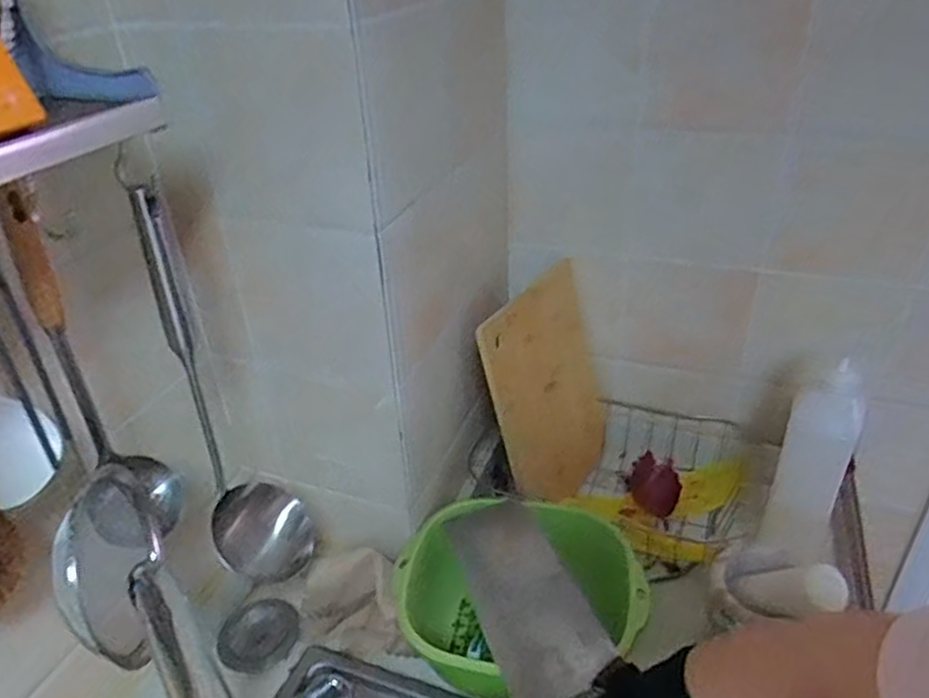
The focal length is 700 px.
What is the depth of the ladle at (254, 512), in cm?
55.1
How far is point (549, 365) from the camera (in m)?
0.837
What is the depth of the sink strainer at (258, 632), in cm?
73.3
